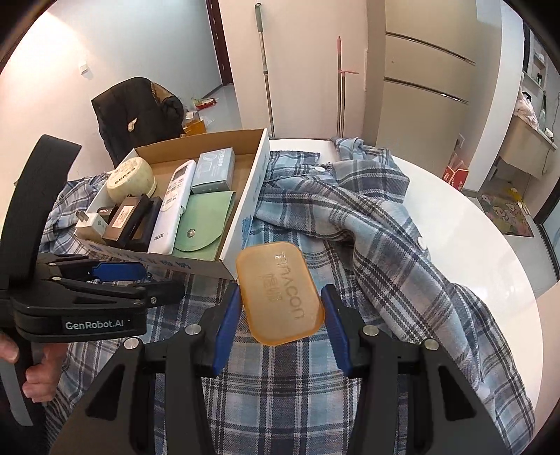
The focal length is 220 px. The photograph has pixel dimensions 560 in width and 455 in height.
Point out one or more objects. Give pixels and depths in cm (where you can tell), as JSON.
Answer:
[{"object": "orange soap bar", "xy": [278, 294], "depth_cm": 11.2}, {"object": "blue plaid shirt", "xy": [366, 224], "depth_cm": 14.7}, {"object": "box", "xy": [252, 203], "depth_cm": 20.9}, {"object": "chair", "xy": [137, 112], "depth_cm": 100.0}, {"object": "round white table", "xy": [490, 245]}]

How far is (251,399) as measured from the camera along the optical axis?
12.1cm

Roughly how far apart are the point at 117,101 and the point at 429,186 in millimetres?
1628

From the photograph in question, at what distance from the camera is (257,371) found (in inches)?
5.31

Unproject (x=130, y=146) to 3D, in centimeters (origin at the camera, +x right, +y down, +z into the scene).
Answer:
(-102.6, -60.5, 113.7)

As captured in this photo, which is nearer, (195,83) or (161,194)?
(161,194)

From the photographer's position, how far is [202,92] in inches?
112.69

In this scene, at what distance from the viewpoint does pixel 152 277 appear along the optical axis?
19.1cm

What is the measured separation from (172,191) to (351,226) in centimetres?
20.2

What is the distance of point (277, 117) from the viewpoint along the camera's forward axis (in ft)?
4.783

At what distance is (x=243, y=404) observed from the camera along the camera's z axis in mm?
119

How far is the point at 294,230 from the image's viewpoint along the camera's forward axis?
20.6 centimetres

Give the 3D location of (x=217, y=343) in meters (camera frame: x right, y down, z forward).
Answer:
(-0.024, 0.042, 0.072)

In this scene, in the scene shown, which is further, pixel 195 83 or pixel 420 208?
pixel 195 83

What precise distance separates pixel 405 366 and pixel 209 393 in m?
0.139

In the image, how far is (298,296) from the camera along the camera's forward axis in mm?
112

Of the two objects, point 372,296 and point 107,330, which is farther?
point 372,296

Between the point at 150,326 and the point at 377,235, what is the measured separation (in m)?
0.207
